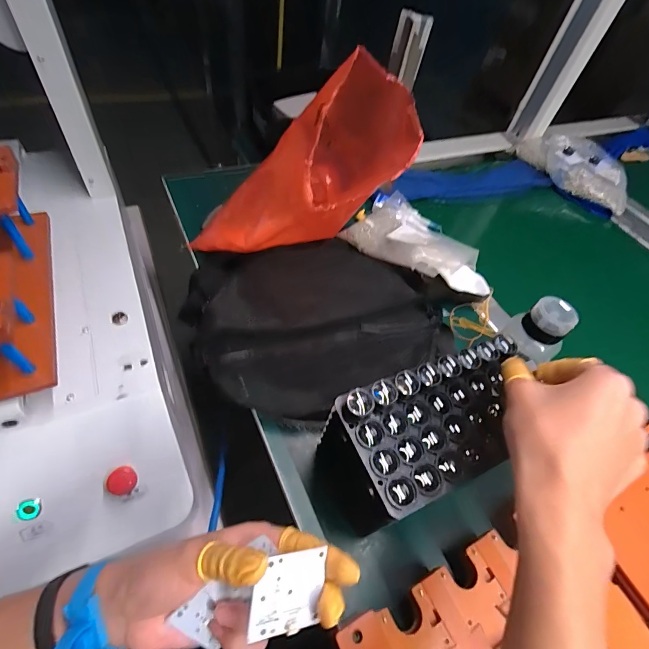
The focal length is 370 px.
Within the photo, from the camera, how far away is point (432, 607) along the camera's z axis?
0.293 metres

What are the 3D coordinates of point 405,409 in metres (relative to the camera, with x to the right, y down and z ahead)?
(0.070, 0.074, 0.319)

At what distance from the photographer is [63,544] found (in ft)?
1.295

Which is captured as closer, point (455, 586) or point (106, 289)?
point (455, 586)

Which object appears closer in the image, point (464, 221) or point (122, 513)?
point (122, 513)

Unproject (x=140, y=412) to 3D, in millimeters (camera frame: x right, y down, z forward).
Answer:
(-209, 100, 419)

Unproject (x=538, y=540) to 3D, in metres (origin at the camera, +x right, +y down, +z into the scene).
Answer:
(0.112, 0.113, 0.193)

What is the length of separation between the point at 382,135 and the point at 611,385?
382mm

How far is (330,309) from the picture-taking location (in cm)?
45.0

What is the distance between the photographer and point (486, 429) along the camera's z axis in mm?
315

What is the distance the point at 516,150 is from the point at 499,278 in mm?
298

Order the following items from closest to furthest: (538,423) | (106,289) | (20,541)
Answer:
(538,423) < (20,541) < (106,289)

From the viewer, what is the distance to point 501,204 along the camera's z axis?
33.96 inches

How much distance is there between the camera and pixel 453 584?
11.93 inches

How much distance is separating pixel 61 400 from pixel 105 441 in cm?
6.4

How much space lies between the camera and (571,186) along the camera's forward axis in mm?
756

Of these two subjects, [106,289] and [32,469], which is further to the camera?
[106,289]

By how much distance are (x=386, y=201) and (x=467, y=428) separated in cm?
42.6

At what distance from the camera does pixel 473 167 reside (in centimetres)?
83.5

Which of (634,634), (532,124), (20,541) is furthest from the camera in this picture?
(532,124)

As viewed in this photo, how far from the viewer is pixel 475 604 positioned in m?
0.296

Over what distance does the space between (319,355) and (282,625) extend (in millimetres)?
257

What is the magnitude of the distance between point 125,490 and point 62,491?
2.54 inches
